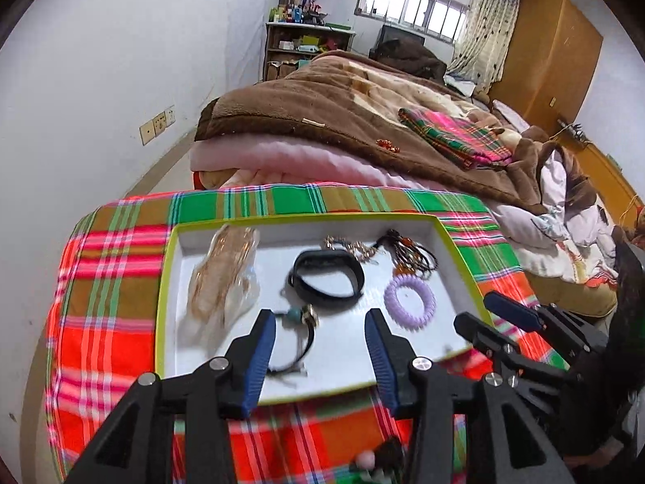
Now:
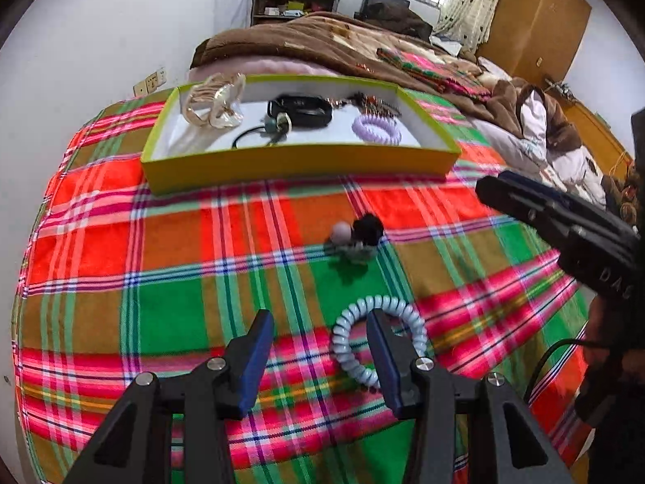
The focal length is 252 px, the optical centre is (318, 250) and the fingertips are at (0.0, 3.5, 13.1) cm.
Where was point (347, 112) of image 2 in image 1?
[379, 264]
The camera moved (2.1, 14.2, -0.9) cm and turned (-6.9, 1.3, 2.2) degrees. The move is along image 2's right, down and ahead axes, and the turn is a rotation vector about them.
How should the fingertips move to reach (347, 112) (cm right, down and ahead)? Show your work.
In image 1: (379, 264)
Lens distortion: too large to triangulate
Depth by eye ~ 26.0 cm
Right of the camera ~ 3.4 cm
Down from the camera ~ -16.1 cm
Offset = (right, down, depth) - fingertips = (3.4, -16.1, 26.0) - (0.0, 3.5, 13.1) = (3.4, -19.6, 12.9) cm
Would closing now pinch that exact spot? no
